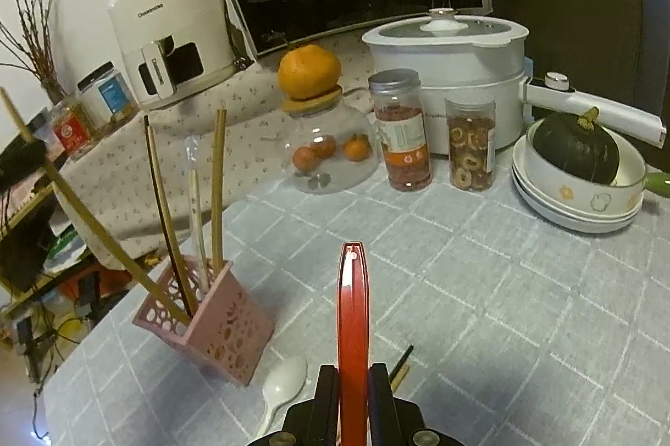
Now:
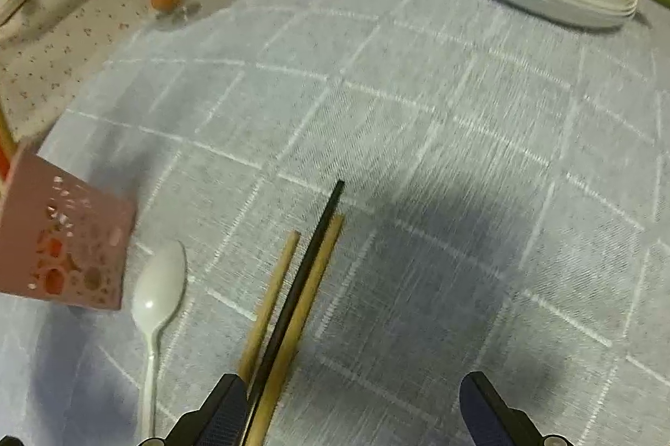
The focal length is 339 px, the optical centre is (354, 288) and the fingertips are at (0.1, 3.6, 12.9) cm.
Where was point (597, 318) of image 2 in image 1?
[554, 443]
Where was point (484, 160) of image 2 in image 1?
[498, 342]
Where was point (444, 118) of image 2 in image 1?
[480, 314]
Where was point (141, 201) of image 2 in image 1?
[279, 323]
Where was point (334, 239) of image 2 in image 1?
[401, 378]
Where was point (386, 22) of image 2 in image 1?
[458, 235]
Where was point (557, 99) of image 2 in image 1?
[558, 298]
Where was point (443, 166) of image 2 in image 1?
[472, 344]
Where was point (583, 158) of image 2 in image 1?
[566, 341]
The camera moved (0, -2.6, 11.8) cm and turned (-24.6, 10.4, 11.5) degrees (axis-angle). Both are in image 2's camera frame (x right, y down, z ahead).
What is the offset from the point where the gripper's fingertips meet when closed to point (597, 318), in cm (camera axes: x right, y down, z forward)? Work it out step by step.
Same point in image 1: (554, 443)
Lens distortion: too large to triangulate
Depth by eye ≈ 13.7 cm
Right of the camera ≈ 12.1 cm
Down from the camera ≈ 1.5 cm
From the fingertips = (right, down, depth) - fingertips = (12.1, 1.5, 13.7) - (0.1, 3.6, 12.9) = (12.0, -2.1, 0.8) cm
Between the fingers? no
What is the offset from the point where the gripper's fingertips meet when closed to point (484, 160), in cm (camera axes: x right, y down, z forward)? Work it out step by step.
Same point in image 1: (498, 342)
Lens distortion: noticeable, but triangulation still works here
With the camera's turn undone = (498, 342) rotated by (24.6, -10.4, -11.5) degrees = (427, 172)
Parallax in x = 427 - 484 = -57 px
Pixels from centre = 427 - 354 = 73 px
Depth = (focal length × move right - pixels from centre × move ahead) / parallax = (339 × 0 - 73 × 11.8) / (-57) = (0 - 861.4) / (-57) = -861.4 / (-57) = 15.1 cm
Right of the camera ≈ 6.4 cm
Down from the camera ≈ -6.4 cm
From the fingertips = (right, down, depth) - fingertips = (6.4, -6.4, 15.1) - (0.1, 3.6, 12.9) = (6.3, -10.0, 2.2) cm
Between the fingers? no
